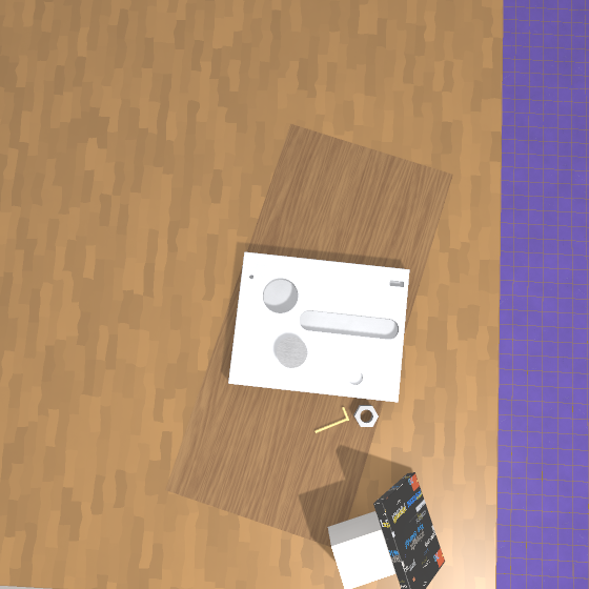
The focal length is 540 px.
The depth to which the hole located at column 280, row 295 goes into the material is 15 mm.
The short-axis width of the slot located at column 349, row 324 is 26 mm.
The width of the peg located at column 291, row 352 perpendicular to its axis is 38 mm.
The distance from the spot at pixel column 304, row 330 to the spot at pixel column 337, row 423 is 123 mm.
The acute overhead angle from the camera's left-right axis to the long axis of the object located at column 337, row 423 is 22 deg.
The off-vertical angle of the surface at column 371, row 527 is 1 deg.
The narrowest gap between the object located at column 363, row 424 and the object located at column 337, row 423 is 7 mm.
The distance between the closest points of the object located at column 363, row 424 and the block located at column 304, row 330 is 8 mm.
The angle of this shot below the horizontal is 83 deg.
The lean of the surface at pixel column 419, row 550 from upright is 37 deg.
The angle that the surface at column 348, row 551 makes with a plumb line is 90 deg.
